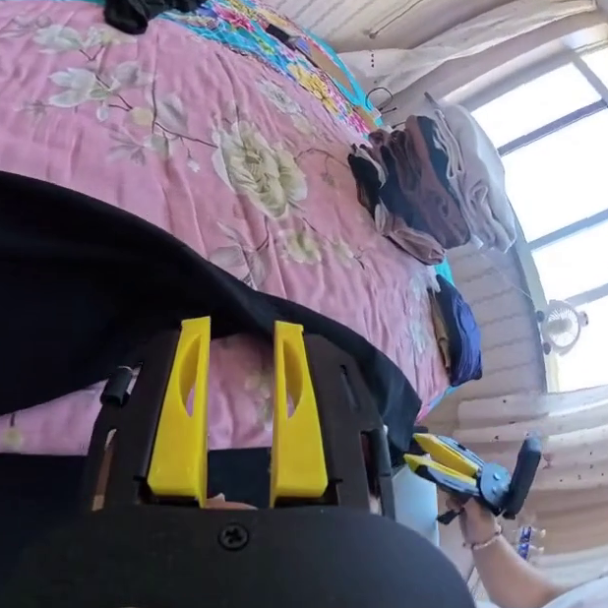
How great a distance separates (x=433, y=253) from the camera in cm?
80.5

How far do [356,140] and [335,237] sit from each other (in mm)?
596

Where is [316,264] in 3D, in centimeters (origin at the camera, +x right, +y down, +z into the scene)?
(2.1, -6.4, 44.8)

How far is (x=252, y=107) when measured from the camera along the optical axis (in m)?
0.480

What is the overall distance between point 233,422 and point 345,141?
84.1 cm

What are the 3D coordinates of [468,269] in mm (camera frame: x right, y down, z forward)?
(1120, -240, 1721)

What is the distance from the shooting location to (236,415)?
0.268 metres

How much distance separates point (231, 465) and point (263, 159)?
46.6 centimetres

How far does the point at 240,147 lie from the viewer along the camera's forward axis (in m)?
0.422

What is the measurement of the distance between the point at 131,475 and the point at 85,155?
33.1cm

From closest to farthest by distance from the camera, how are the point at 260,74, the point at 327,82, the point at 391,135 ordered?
the point at 260,74, the point at 391,135, the point at 327,82

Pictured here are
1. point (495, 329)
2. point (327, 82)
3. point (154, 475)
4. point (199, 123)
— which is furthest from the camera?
point (495, 329)

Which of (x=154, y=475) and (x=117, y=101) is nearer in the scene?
(x=154, y=475)

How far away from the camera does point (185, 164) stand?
0.327 meters

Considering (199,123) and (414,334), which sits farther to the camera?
(414,334)

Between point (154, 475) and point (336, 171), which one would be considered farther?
point (336, 171)

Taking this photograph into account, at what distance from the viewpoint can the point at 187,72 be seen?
0.378 meters

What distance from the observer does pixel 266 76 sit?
593 millimetres

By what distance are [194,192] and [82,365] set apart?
0.253m

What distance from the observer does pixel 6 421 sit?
0.110 meters

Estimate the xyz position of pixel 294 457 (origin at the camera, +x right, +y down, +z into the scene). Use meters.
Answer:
(-0.001, 0.040, 0.067)

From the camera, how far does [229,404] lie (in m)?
0.267

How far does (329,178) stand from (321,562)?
25.86 inches
